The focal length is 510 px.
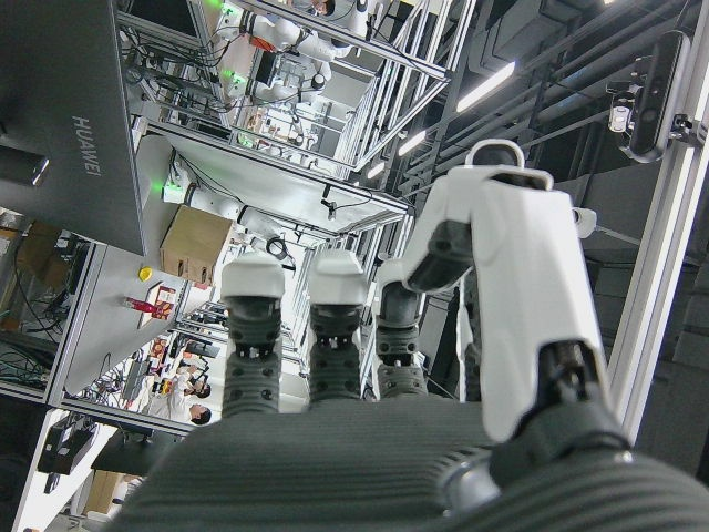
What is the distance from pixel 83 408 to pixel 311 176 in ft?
4.26

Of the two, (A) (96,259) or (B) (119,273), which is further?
(B) (119,273)

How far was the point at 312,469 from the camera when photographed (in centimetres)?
15.9

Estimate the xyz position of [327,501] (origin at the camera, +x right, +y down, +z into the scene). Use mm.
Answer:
(-8, 68, 150)

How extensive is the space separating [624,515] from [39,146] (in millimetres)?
732

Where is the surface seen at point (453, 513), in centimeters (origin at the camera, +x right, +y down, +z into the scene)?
(2.7, 6.7, 14.0)

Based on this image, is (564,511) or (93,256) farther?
(93,256)

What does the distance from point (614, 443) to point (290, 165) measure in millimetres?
2130

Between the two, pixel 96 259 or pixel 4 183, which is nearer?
pixel 4 183

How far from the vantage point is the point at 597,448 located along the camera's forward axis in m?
0.10

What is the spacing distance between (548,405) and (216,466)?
0.343ft

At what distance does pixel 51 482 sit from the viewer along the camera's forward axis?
2158 millimetres

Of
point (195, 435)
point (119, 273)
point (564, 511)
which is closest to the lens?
point (564, 511)

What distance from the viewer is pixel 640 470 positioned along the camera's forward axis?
4.60 inches

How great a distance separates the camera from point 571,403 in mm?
104

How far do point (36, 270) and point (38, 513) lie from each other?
1083mm

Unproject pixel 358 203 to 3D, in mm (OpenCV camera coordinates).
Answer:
(9, -289, 2244)

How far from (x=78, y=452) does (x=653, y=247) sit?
2.21 meters

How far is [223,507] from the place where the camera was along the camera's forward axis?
151 millimetres

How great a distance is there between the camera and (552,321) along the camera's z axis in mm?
110

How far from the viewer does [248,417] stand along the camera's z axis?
0.619ft

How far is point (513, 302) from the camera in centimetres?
11.5

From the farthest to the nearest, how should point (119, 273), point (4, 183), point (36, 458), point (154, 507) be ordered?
point (119, 273)
point (36, 458)
point (4, 183)
point (154, 507)
